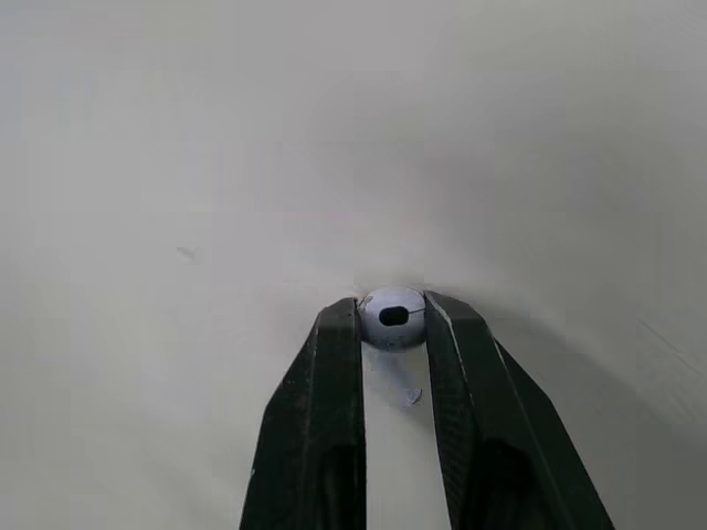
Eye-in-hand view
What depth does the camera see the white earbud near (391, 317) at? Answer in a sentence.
Judging by eye, the white earbud near (391, 317) is 9.4 centimeters from the camera.

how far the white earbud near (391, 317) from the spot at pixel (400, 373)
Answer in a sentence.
Taking depth into account, the white earbud near (391, 317) and the spot at pixel (400, 373) are 1.8 centimeters apart.

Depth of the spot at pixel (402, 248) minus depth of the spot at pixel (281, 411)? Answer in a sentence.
Along the optical axis, the spot at pixel (402, 248) is offset behind the spot at pixel (281, 411) by 4.1 centimeters.

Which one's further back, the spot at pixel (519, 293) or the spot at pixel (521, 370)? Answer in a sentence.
Out of the spot at pixel (519, 293) and the spot at pixel (521, 370), the one further from the camera is the spot at pixel (519, 293).

